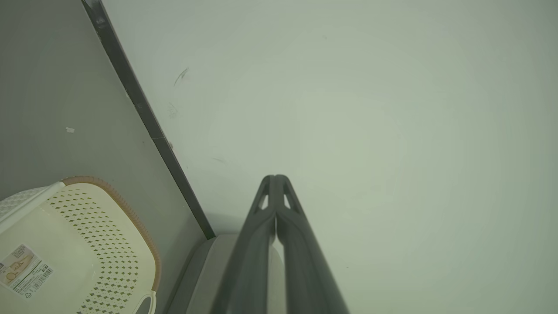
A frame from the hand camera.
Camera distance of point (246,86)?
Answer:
About 20 inches
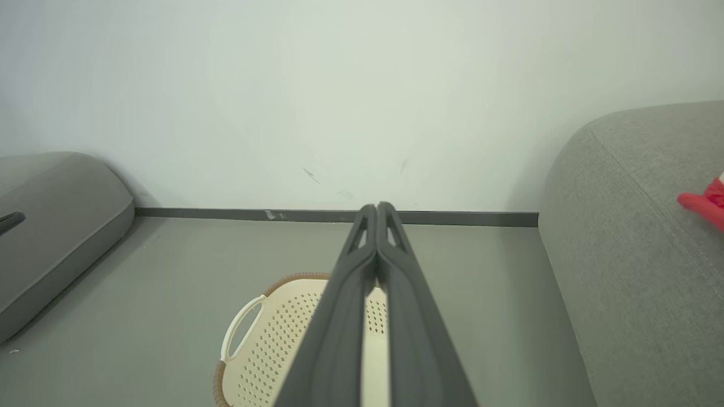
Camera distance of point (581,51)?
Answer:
About 16 inches
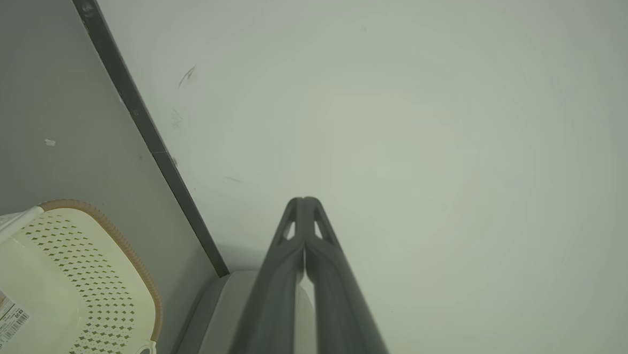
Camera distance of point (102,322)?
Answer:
About 16 inches
